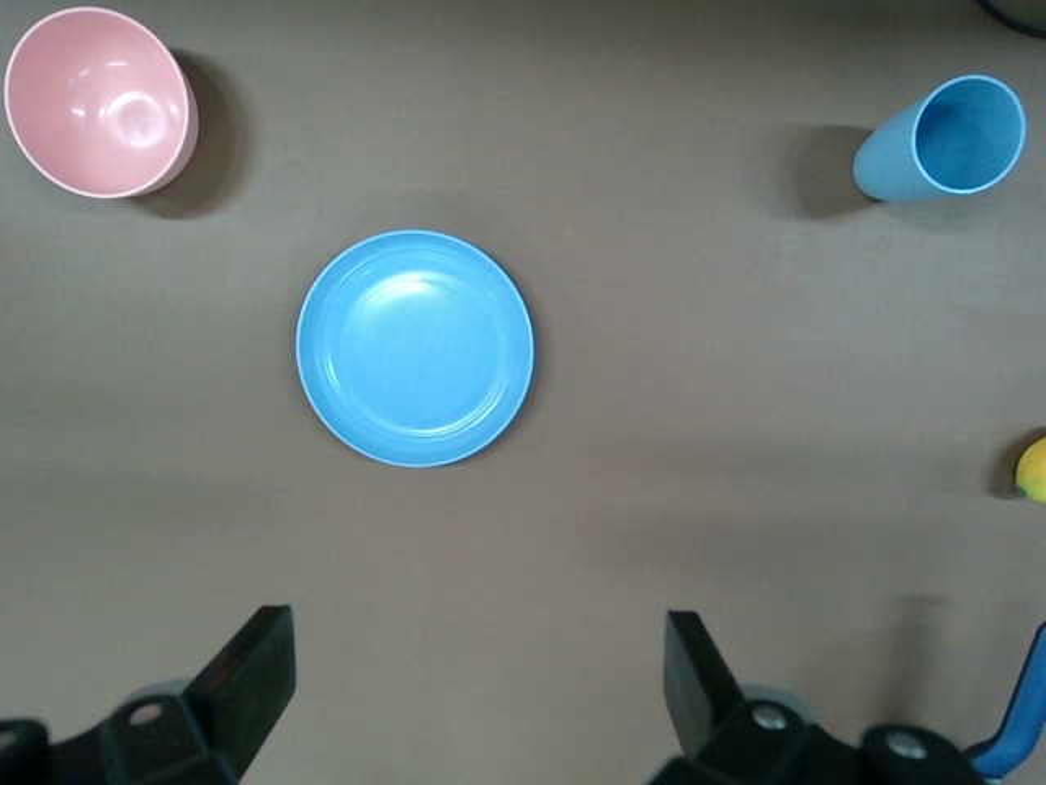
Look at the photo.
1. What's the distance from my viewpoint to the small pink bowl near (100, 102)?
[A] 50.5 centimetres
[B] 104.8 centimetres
[A] 50.5 centimetres
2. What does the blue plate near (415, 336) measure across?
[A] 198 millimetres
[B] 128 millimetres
[A] 198 millimetres
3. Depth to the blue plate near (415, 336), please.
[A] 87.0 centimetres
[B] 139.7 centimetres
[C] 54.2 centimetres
[C] 54.2 centimetres
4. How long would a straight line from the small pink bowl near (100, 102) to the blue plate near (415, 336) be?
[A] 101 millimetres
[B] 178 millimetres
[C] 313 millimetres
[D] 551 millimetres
[C] 313 millimetres
